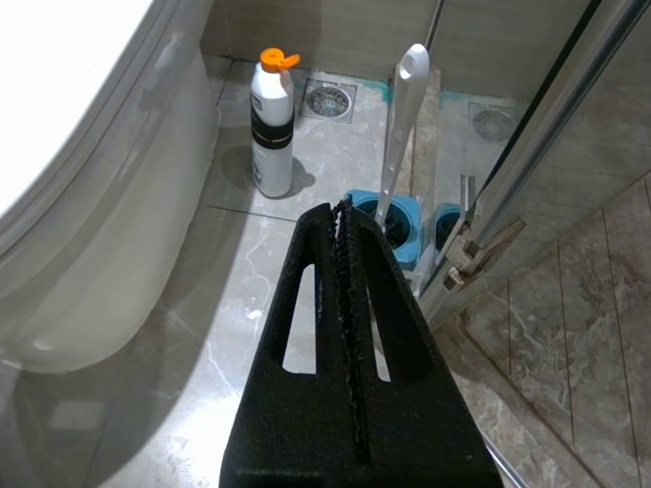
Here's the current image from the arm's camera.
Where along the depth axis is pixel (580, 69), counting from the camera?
I'd say 312 millimetres.
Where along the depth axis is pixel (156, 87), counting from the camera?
I'd say 466 millimetres.
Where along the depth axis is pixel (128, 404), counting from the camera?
I'd say 672 millimetres.
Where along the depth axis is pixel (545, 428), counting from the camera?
I'd say 679 millimetres.
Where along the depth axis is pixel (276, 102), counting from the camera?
I'd say 688 millimetres.
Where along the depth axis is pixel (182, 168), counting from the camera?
I'd say 751 millimetres.
